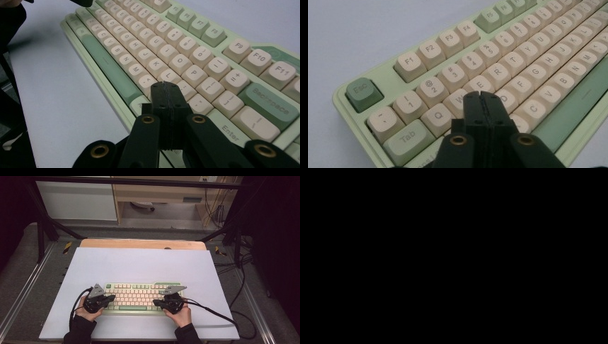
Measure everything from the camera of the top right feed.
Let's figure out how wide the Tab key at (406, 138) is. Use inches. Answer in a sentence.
The width of the Tab key at (406, 138) is 0.7 in.
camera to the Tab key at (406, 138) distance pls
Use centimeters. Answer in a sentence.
The range from the camera to the Tab key at (406, 138) is 12.0 cm.
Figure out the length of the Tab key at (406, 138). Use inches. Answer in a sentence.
At full length, the Tab key at (406, 138) measures close to 1.0 in.
